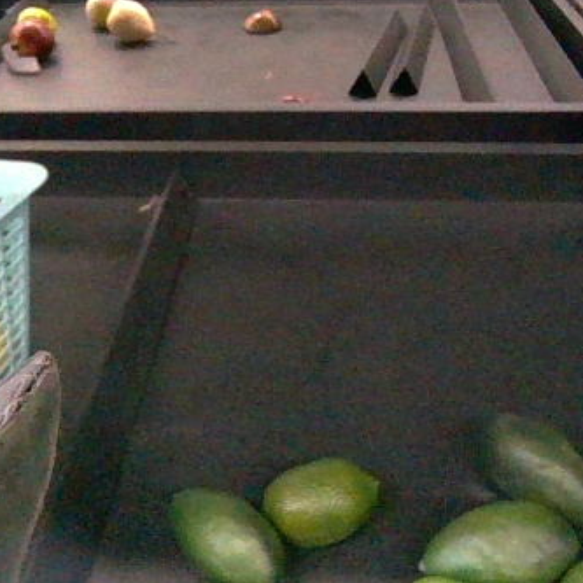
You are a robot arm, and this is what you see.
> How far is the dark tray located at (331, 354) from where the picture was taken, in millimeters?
676
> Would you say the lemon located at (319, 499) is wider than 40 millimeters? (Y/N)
Y
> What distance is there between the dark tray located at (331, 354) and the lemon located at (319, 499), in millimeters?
197
